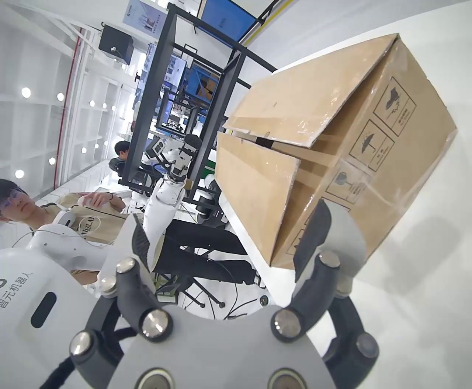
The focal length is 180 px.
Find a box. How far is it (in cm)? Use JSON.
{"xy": [353, 127], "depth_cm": 15.3}
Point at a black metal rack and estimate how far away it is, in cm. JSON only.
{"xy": [166, 45], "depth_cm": 74.6}
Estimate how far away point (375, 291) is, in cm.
23.2
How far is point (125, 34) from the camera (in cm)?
272.9
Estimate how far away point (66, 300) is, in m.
0.320
